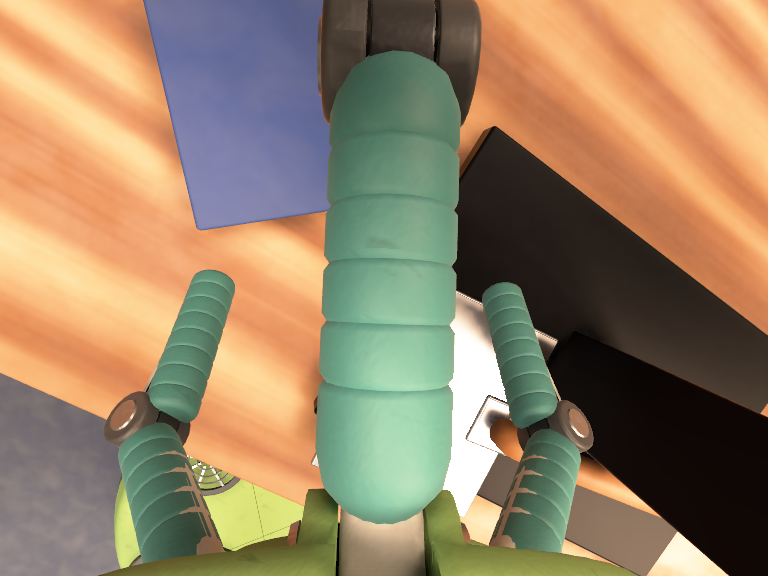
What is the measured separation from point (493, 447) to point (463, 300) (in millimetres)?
89

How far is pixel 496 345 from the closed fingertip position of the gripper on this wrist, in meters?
0.056

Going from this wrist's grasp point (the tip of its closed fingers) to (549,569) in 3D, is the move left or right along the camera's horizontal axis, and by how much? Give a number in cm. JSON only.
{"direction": "right", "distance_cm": 2.0}

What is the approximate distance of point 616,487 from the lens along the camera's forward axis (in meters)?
0.242

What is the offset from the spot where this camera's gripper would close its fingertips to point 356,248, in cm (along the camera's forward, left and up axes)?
(-8.9, -0.3, -1.5)

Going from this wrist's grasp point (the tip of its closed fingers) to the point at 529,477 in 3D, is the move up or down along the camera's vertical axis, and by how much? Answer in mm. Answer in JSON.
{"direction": "down", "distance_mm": 64}

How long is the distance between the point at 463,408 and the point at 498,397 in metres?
0.021

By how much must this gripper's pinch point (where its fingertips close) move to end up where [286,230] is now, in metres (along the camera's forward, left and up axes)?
(0.101, 0.046, 0.011)

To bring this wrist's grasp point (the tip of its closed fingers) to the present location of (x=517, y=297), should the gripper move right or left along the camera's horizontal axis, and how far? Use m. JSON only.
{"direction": "right", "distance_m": 0.049}

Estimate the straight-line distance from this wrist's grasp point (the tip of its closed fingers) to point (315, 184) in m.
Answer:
0.092

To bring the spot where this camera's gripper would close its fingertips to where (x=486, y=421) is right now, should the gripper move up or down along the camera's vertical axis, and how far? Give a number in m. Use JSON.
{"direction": "down", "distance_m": 0.095}

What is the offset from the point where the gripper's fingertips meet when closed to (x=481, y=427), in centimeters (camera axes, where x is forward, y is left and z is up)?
(11.9, -6.1, -9.8)

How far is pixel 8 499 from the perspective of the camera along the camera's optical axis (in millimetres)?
948

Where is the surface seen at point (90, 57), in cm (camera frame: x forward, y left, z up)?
(20.2, 13.5, 10.6)

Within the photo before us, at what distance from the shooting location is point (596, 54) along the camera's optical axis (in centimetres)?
24.3

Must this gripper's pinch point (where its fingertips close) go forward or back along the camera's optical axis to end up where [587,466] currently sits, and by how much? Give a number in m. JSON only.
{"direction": "forward", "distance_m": 0.109}

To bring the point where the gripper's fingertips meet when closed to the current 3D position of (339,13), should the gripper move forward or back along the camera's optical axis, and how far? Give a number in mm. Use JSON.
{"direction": "back", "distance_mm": 88}

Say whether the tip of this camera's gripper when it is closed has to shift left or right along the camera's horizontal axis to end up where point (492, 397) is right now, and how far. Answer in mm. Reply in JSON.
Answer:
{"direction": "right", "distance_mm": 67}

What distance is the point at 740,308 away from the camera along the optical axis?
0.290 meters

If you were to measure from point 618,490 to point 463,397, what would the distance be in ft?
0.325
